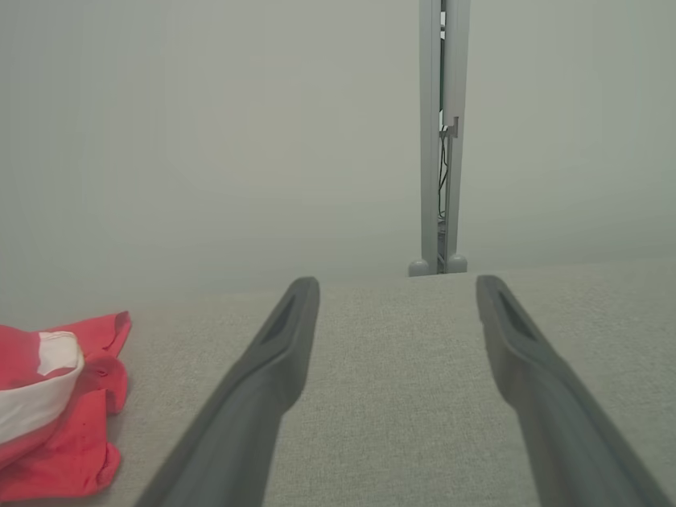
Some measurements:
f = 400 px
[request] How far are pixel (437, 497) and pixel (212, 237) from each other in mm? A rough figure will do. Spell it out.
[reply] Six hundred one millimetres
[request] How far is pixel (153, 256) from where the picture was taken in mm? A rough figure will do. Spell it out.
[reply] Seven hundred sixty millimetres
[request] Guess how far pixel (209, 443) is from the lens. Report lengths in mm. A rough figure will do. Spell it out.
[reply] Sixty-six millimetres
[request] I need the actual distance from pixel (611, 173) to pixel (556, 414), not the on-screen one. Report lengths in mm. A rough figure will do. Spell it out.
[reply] Seven hundred forty-seven millimetres
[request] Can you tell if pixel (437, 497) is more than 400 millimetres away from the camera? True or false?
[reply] False
